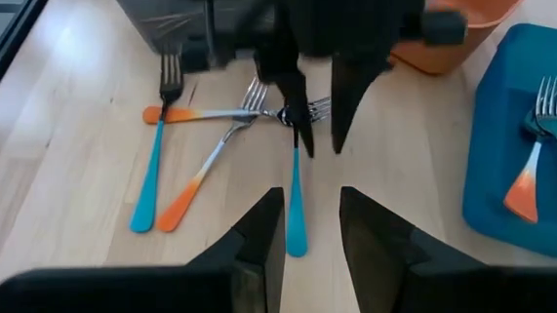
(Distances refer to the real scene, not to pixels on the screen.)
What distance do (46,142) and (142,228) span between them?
150 millimetres

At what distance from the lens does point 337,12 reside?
0.141m

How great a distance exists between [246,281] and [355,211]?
48 millimetres

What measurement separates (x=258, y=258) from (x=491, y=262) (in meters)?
0.262

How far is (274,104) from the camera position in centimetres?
32.8

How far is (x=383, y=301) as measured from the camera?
0.071 m

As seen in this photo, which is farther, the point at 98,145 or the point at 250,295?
the point at 98,145

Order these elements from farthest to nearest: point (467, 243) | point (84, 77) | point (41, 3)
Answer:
point (41, 3)
point (84, 77)
point (467, 243)

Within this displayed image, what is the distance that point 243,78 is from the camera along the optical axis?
1.138 ft

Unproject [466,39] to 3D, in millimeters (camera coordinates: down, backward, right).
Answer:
(-103, -276, 165)

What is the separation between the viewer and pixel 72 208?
0.937 ft

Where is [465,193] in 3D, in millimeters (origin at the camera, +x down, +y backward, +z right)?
(32, -270, 161)

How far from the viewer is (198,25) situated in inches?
13.44

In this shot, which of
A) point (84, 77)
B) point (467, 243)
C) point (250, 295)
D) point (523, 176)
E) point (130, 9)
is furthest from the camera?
point (84, 77)

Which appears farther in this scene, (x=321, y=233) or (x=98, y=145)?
(x=98, y=145)

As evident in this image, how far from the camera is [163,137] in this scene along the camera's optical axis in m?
0.317

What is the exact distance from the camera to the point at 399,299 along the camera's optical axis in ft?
0.209

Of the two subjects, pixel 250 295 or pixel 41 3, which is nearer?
pixel 250 295

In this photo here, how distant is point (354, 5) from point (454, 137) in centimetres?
21.5

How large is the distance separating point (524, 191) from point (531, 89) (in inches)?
6.58

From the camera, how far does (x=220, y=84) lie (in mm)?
345

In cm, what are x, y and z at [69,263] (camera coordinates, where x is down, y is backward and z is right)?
(9.0, -26.3, -17.4)

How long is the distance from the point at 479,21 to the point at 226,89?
0.297 m
